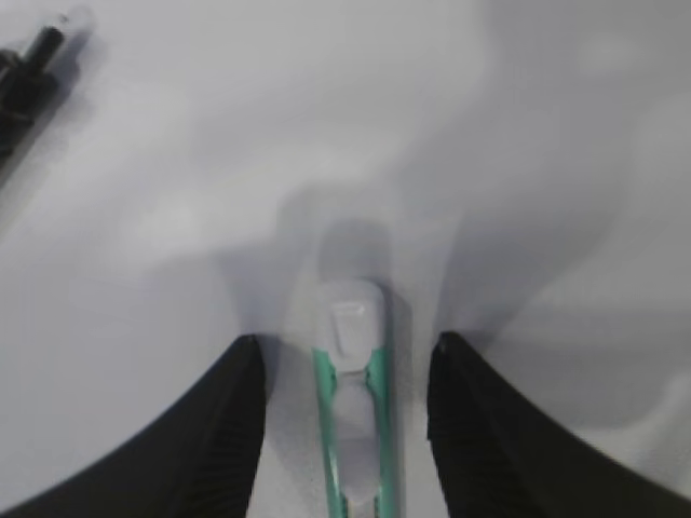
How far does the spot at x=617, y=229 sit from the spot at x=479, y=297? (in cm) Approx. 3.2cm
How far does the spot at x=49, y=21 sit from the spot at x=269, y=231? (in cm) Approx. 5.9cm
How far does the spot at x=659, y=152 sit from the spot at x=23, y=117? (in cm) Approx. 12.5cm
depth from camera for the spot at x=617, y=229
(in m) Approx. 0.112m
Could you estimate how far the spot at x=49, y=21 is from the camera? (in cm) Approx. 10.3cm
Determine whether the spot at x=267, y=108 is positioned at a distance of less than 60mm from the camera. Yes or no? No
